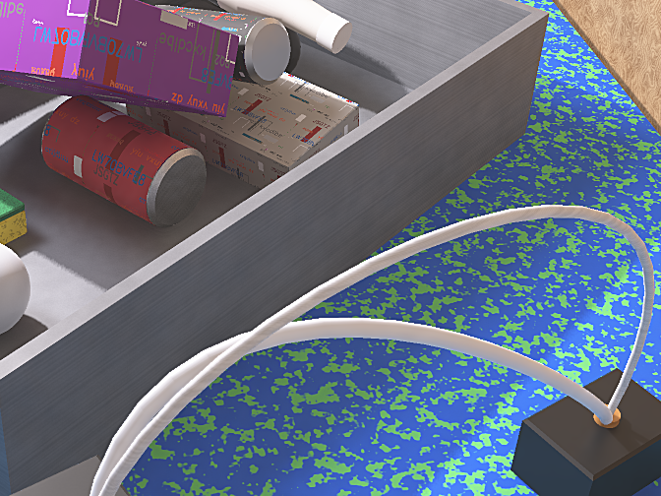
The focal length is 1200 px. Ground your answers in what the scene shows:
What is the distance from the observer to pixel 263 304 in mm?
817

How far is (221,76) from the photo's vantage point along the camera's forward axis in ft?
2.99

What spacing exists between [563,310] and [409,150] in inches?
6.53

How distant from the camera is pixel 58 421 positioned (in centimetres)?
67.7

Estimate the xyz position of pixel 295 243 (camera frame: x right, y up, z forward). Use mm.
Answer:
(-24, 3, 819)

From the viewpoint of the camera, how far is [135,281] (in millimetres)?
690

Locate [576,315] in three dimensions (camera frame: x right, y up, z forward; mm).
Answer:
(182, -50, 886)

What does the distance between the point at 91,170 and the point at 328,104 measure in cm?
20.4

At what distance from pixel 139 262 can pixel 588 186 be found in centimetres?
39.3

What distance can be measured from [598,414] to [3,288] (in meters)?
0.38

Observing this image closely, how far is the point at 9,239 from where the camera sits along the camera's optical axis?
896 millimetres

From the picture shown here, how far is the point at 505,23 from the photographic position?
40.77 inches

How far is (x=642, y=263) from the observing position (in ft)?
1.88

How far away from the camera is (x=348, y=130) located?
0.99 metres

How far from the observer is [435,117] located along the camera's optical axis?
3.011ft

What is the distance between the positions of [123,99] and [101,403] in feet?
1.01

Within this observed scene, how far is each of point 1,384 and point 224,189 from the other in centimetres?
38.4

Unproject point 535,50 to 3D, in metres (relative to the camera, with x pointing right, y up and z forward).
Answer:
(0.176, 0.169, 1.027)
